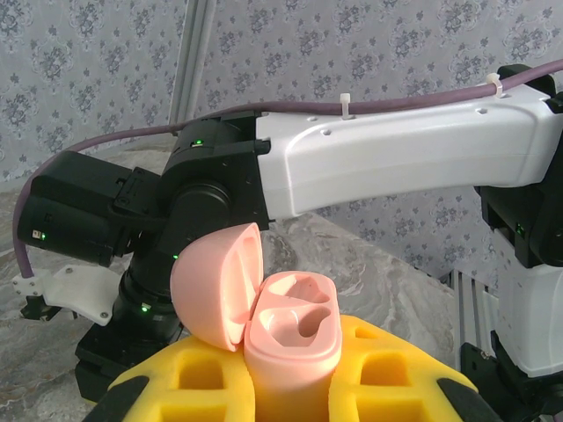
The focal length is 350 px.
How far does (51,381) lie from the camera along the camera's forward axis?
0.331 metres

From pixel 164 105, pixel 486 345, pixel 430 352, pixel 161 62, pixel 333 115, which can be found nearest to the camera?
pixel 333 115

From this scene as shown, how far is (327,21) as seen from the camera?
2.140ft

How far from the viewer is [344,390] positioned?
5.9cm

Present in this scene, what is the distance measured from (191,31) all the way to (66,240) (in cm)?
66.0

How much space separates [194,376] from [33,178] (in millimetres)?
207

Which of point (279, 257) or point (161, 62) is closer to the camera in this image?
point (279, 257)

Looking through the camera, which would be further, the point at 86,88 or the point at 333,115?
the point at 86,88

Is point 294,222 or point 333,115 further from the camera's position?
point 294,222

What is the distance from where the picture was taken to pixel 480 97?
0.215m

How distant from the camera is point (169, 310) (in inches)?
10.59

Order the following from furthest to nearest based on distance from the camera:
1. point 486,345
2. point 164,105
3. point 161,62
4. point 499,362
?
point 164,105 → point 161,62 → point 486,345 → point 499,362

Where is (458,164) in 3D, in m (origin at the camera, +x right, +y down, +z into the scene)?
(0.109, -0.029, 0.216)

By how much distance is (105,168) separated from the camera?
9.39 inches

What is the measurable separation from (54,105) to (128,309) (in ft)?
1.489

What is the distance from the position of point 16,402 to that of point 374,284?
506mm

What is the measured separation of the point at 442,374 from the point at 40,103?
25.62 inches

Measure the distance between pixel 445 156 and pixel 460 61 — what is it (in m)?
0.490

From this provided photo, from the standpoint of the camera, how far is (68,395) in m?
0.326

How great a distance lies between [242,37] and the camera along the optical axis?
2.392 feet

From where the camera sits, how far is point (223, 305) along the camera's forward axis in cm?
6.4

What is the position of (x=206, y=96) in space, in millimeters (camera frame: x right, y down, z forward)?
(-189, -275, 820)

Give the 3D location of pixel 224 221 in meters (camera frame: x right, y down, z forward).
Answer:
(-0.036, 0.006, 0.205)
